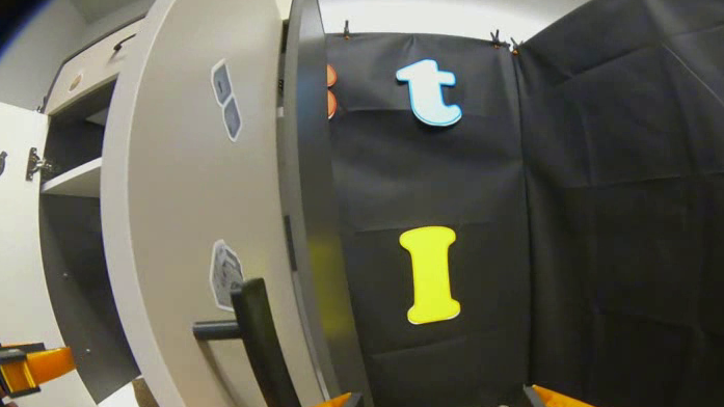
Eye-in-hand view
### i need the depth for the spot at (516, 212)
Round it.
103 centimeters

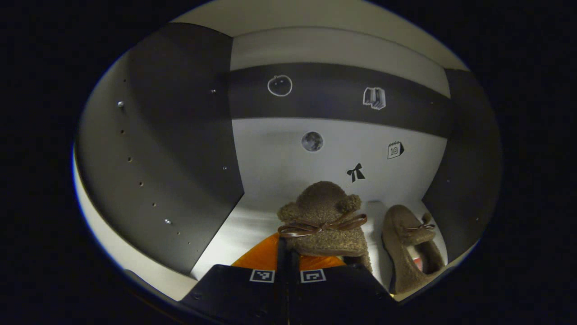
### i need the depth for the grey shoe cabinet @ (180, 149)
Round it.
15 centimeters

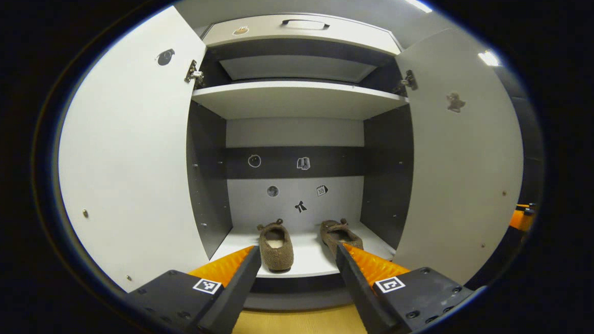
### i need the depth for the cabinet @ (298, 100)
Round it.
37 centimeters

